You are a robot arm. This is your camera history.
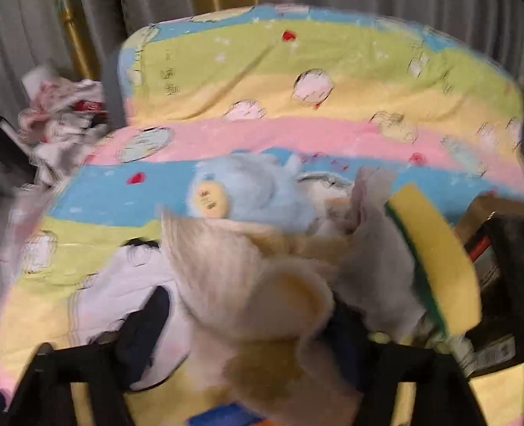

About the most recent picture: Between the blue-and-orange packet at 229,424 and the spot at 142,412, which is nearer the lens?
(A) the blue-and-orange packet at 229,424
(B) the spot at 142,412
(A)
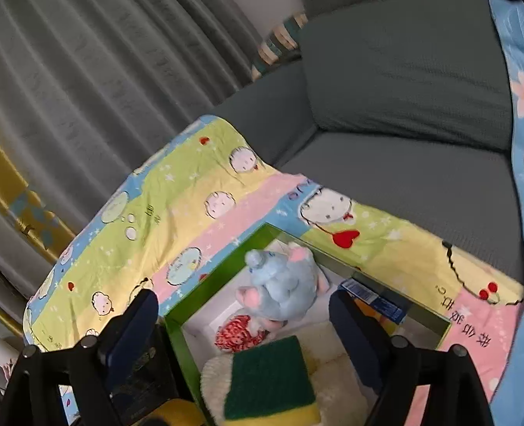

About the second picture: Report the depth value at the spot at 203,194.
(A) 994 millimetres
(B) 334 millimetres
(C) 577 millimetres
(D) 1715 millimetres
(C)
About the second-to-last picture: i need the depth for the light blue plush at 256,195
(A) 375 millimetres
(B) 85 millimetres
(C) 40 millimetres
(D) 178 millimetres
(D)
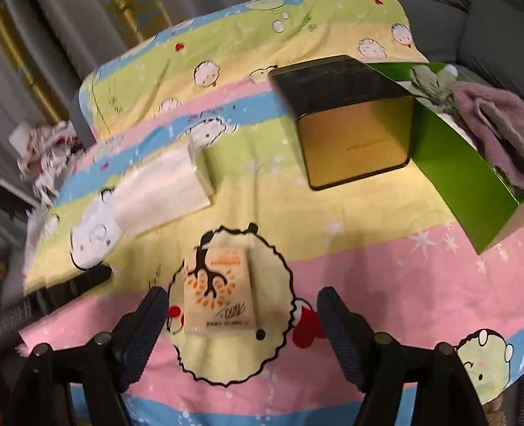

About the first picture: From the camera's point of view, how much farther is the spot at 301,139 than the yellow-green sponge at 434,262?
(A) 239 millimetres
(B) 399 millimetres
(A)
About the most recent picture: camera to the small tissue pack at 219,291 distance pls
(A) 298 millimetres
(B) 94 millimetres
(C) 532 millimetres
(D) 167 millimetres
(D)
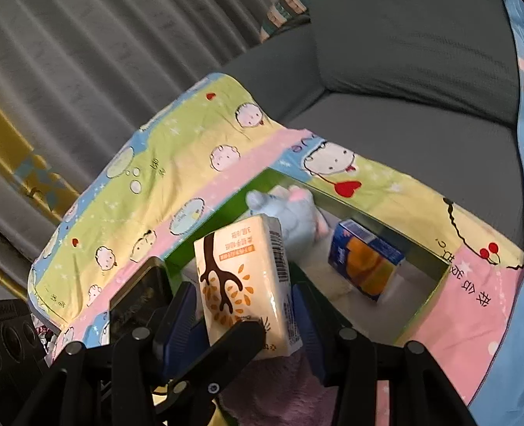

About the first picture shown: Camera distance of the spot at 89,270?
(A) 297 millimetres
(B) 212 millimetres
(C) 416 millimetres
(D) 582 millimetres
(B)
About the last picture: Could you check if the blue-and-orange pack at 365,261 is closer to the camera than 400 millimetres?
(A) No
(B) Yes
(B)
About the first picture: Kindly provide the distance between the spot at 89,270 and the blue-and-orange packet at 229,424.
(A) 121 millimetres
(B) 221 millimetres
(B)
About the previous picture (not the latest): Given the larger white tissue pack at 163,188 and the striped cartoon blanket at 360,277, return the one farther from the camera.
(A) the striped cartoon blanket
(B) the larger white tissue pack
(B)
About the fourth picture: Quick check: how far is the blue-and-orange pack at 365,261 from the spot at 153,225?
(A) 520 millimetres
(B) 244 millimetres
(A)
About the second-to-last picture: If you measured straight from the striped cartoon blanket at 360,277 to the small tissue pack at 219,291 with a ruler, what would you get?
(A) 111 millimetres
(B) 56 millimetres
(A)
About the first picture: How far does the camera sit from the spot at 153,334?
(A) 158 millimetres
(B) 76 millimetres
(B)
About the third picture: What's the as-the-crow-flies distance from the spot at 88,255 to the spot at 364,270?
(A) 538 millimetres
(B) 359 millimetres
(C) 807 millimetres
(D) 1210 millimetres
(B)
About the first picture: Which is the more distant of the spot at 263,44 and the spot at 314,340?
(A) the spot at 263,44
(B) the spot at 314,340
(A)
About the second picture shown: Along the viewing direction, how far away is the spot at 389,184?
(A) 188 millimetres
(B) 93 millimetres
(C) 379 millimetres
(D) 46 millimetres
(C)
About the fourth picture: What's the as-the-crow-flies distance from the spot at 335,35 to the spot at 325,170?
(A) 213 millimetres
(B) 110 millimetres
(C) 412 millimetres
(C)
